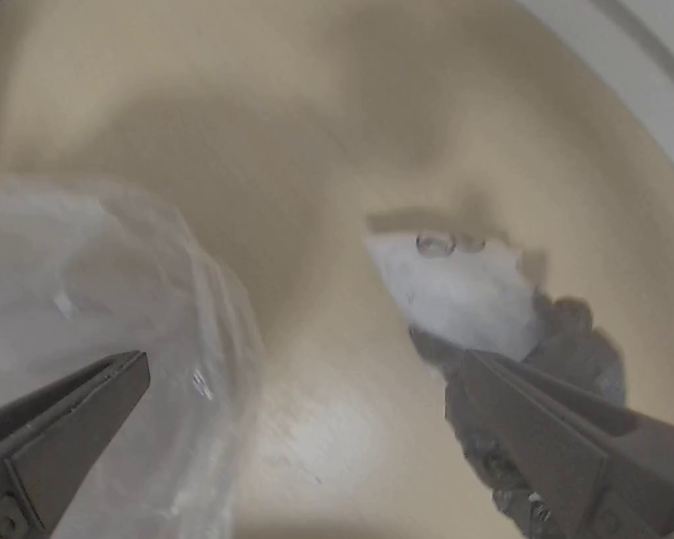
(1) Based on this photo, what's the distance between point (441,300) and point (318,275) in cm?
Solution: 10.2 cm
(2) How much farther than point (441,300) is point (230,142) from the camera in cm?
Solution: 7.0 cm
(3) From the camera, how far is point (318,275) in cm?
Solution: 27.0 cm
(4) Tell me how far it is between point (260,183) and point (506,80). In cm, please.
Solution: 23.7 cm
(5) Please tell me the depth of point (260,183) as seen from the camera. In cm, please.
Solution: 27.1 cm
